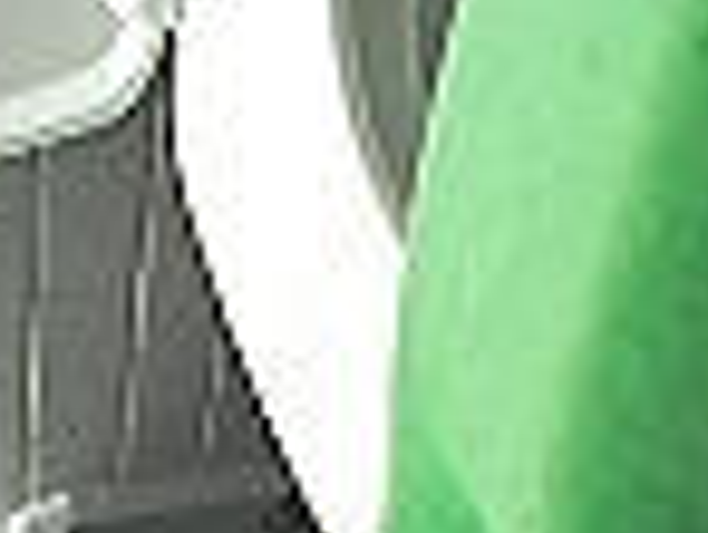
What's nearer the camera in this picture, pixel (72, 295) or pixel (227, 440)?

Pixel (72, 295)

What's nearer the camera in this picture, pixel (82, 92) or pixel (160, 518)?

Pixel (82, 92)

What distance separates pixel (218, 431) from the camera? [inches] A rough figure will do.

37 inches

Does the gap between the lens and pixel (189, 460) exceed 20 inches? Return a boolean.

True

